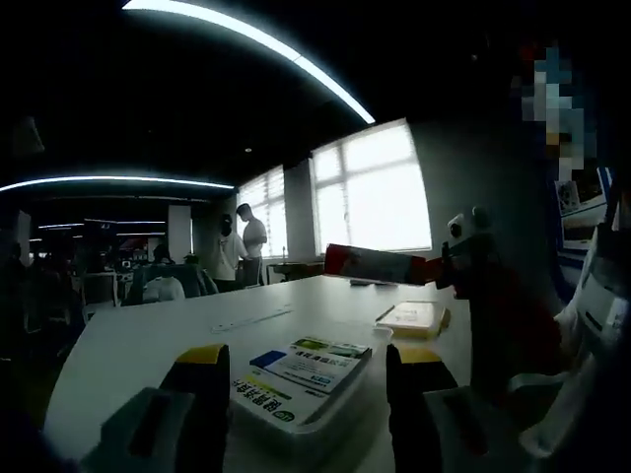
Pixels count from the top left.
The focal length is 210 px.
What distance separates pixel (132, 238) from pixel (436, 176), in m?
=> Around 6.75 metres, point to point.
Need depth of pixel (436, 176) from the camera. Answer in m.
=> Pixel (436, 176) sits about 2.09 metres away.
Would you say pixel (301, 188) sits under 2 metres away from the camera? Write 1 for yes and 0 for no.
=> 0
Where along the depth axis is pixel (396, 244), counting from the camera, in m?
=> The depth is 2.56 metres.
Of pixel (132, 238) and pixel (326, 397), which sits deeper in the scene?
=> pixel (132, 238)
Does pixel (198, 240) lie beyond 5 metres of the camera? Write 1 for yes and 0 for no.
=> 1
